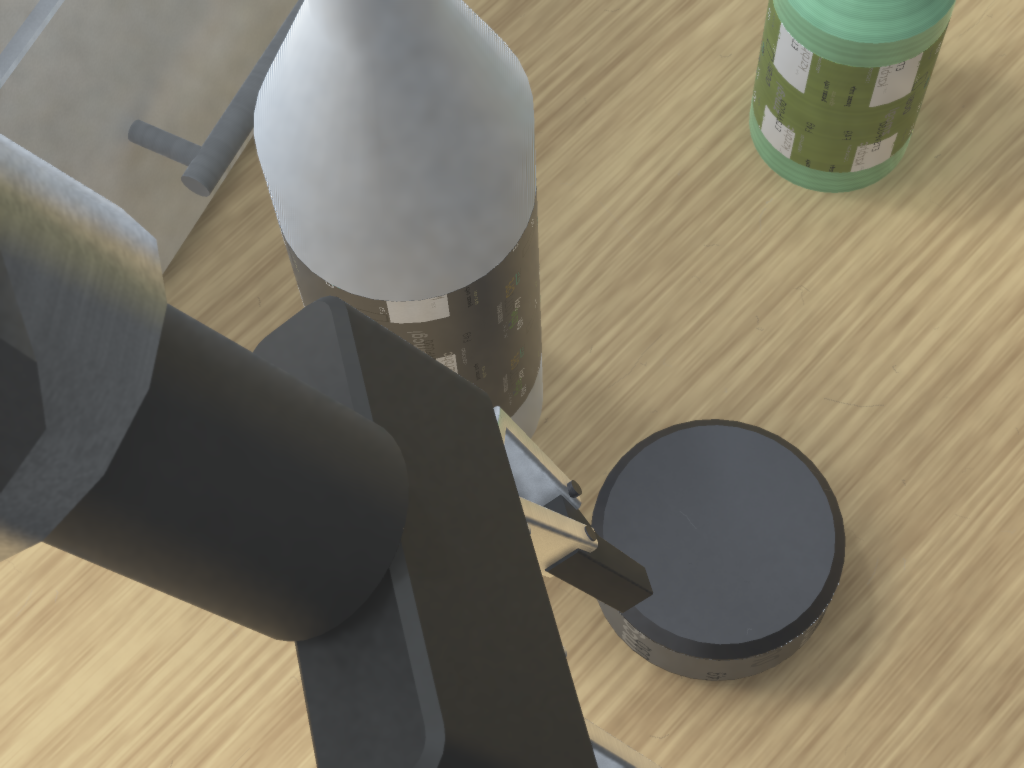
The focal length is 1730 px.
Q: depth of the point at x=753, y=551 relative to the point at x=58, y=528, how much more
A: 272 millimetres
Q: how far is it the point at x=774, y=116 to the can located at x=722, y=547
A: 172 millimetres
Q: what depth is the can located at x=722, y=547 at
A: 572 millimetres
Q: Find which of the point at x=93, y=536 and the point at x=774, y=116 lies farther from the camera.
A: the point at x=774, y=116
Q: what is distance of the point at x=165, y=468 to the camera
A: 298 millimetres
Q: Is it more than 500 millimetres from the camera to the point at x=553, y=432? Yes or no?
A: yes
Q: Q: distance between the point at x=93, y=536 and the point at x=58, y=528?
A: 6 millimetres
